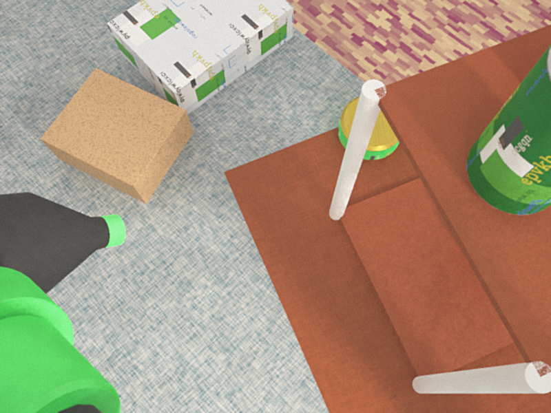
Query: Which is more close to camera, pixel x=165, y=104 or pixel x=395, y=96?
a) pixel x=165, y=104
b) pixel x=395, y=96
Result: b
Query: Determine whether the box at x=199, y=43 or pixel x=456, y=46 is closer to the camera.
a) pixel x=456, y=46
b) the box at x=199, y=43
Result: b
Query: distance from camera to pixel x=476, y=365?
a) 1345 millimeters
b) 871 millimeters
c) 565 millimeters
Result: c
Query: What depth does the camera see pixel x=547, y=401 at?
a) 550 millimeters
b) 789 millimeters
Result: a
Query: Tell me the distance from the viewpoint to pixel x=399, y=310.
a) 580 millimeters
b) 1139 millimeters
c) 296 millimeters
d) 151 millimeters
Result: a
